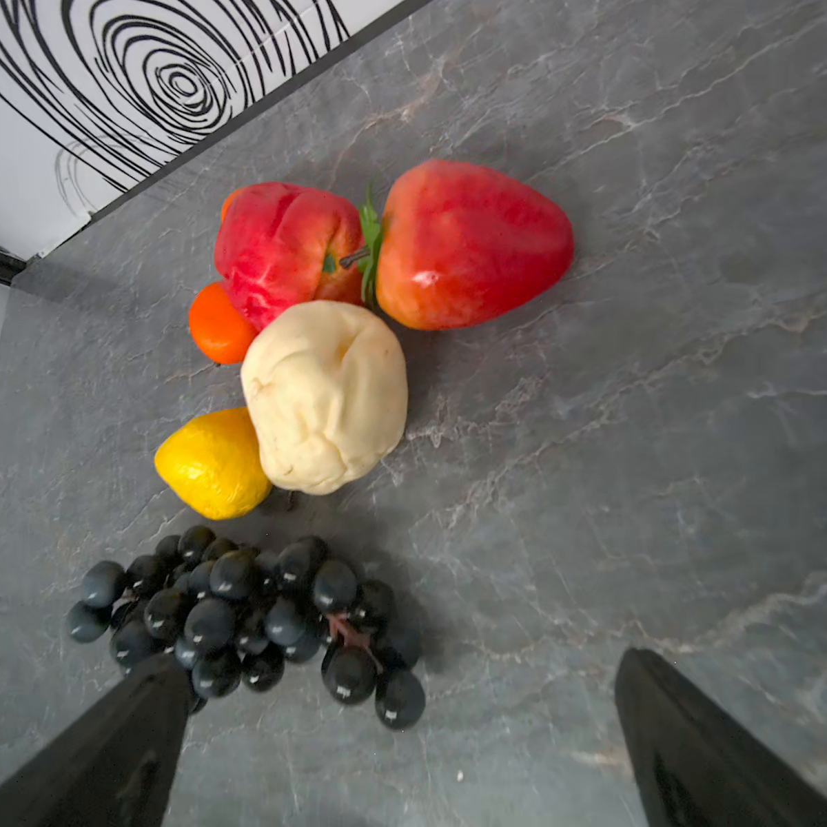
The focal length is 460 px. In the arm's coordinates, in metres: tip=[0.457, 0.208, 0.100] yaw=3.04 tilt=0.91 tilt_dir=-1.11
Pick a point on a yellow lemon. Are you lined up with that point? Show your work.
Yellow lemon: pixel (205, 460)
Spot straight below the gripper: (541, 624)
Offset right in the image ≈ -0.134 m
Offset up in the image ≈ 0.059 m
Image right, in the arm's axes = (cos(yaw), sin(yaw)) = (cos(3.04), sin(3.04)) = (-0.995, 0.101)
Image up, in the arm's axes = (-sin(yaw), cos(yaw)) = (-0.101, -0.995)
Move = offset right × image right + offset up × image up = -0.134 × (-0.995, 0.101) + 0.059 × (-0.101, -0.995) = (0.127, -0.072) m
Goal = tip + move = (0.457, 0.208) + (0.127, -0.072) = (0.584, 0.136) m
Distance to move = √(0.127² + (-0.072)²) = 0.146 m
Lined up (within 0.02 m)? 0.146 ≥ 0.02, so no
